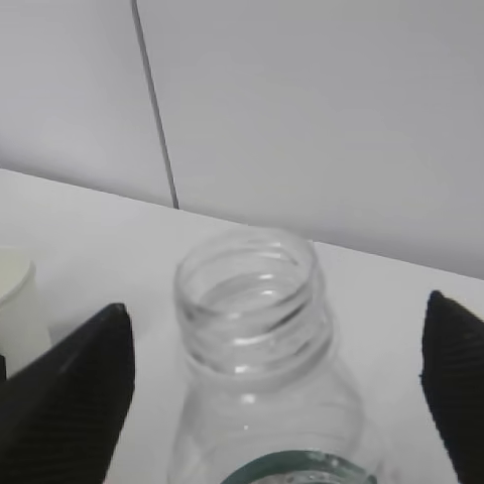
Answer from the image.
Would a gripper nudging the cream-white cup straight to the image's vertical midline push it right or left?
right
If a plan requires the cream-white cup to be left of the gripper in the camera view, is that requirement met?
yes
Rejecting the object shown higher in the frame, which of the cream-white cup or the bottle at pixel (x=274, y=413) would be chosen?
the bottle
